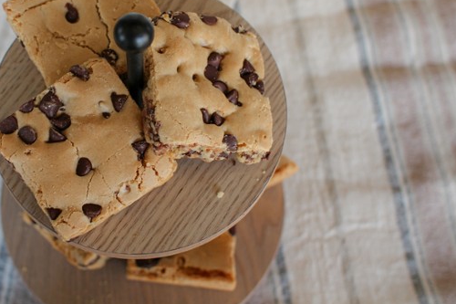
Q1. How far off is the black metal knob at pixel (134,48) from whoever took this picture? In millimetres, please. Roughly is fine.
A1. Around 497 mm

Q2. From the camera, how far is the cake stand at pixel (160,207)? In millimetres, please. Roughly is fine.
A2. Around 563 mm

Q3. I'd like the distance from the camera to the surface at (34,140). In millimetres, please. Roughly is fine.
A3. Around 555 mm

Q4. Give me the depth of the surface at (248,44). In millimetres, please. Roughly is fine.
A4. Around 584 mm

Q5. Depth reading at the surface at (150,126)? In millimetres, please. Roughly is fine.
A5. Around 544 mm

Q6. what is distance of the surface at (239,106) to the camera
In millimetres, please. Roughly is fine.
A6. Around 565 mm

